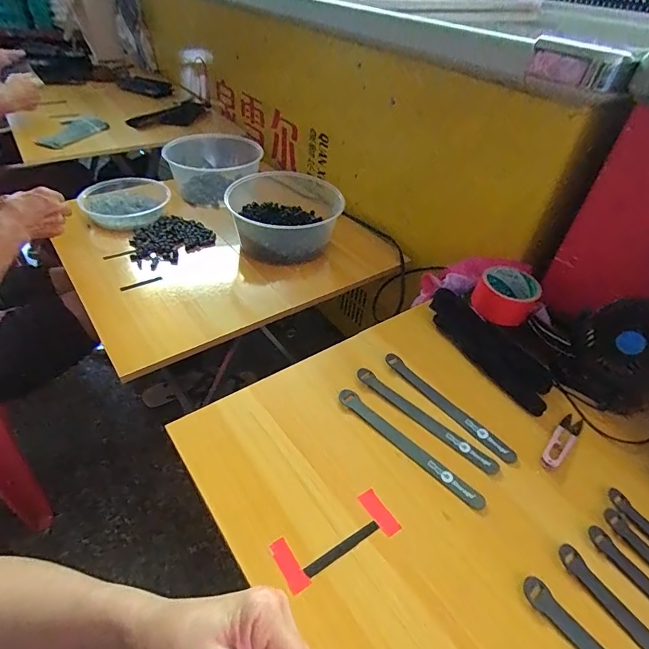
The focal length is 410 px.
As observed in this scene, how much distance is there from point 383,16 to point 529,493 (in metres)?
0.830

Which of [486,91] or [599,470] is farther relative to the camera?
[486,91]

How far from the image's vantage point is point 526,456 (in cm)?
48.8

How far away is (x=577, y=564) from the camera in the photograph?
1.312 feet

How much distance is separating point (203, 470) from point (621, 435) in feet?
1.689

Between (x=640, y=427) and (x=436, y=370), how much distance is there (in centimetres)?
25.8

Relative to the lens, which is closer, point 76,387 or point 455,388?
point 455,388

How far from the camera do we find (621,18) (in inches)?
50.16

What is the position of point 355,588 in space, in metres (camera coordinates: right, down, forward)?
(0.028, 0.240, 0.371)

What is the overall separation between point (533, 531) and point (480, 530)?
5.4 cm

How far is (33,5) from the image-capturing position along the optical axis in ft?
6.562

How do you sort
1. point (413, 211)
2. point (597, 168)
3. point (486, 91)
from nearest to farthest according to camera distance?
point (597, 168) < point (486, 91) < point (413, 211)

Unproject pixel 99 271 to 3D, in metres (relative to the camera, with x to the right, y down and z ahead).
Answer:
(-0.449, -0.105, 0.815)

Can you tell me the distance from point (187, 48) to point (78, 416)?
1.604 meters

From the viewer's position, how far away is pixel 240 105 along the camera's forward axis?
142.4 cm

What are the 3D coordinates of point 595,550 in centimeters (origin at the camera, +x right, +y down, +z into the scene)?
(26.8, 22.4, 41.4)

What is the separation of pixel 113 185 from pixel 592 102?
971 millimetres

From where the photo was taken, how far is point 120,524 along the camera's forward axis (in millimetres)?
927

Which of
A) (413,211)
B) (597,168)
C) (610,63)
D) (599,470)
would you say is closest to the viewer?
(599,470)

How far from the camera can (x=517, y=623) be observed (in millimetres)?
358

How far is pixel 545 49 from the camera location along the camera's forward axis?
556mm

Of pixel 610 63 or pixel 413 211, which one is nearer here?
pixel 610 63

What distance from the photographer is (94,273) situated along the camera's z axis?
816mm
